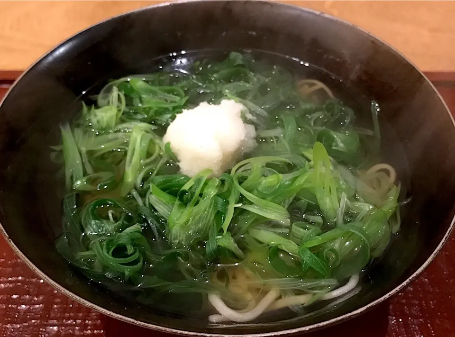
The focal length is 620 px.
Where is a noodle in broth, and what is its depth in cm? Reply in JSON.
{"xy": [234, 211], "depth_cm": 26.5}
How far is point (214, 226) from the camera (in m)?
0.26
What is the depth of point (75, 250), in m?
0.26
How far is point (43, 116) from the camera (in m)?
0.30
